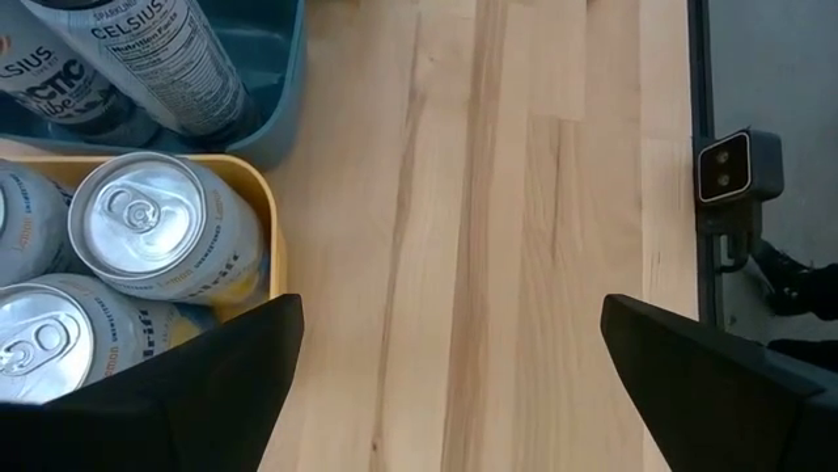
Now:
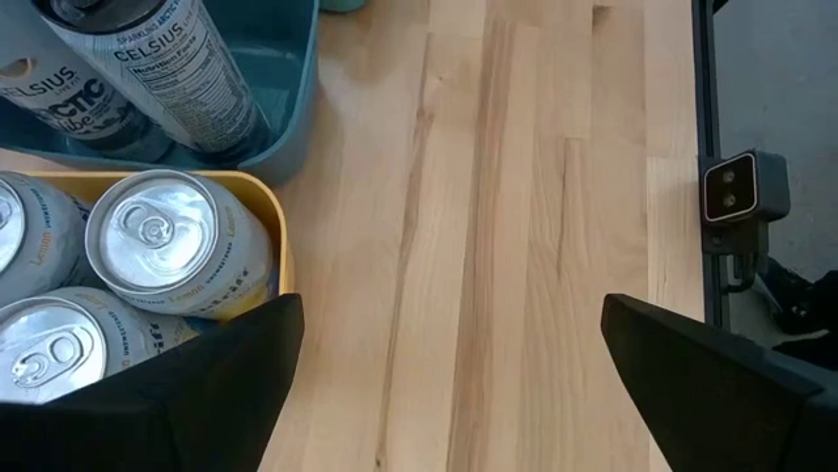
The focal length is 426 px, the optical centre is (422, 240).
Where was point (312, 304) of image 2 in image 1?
[305, 294]
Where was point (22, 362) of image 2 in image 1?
[7, 350]
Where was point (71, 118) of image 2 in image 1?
[50, 101]
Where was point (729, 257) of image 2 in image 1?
[723, 238]
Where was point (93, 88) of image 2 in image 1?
[73, 69]
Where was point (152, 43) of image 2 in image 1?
[131, 20]
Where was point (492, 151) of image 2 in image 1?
[486, 133]
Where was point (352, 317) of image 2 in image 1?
[346, 302]
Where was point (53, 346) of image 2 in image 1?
[38, 334]
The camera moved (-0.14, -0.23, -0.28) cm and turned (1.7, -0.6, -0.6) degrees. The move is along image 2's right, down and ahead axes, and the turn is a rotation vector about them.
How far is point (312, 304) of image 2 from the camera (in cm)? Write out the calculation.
Match in image 1: (305, 294)
Lens distortion: small
Without the rotation = (305, 294) rotated by (-1.7, 0.6, 0.6) degrees = (309, 306)
Parallax in x = 309 - 312 = -3 px, too small to triangulate
Estimated depth ~ 29.6 cm
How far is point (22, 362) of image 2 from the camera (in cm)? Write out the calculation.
Match in image 1: (7, 350)
Lens distortion: small
Without the rotation = (7, 350) rotated by (-1.7, 0.6, 0.6) degrees = (11, 358)
Parallax in x = 11 - 22 = -11 px
Pixels from centre = 11 - 422 = -411 px
Depth = (focal length * move right - pixels from centre * move ahead) / parallax = (426 * (-0.14) - (-411) * (-0.28)) / (-11) = (-59.64 - 115.08) / (-11) = -174.72 / (-11) = 15.9 cm
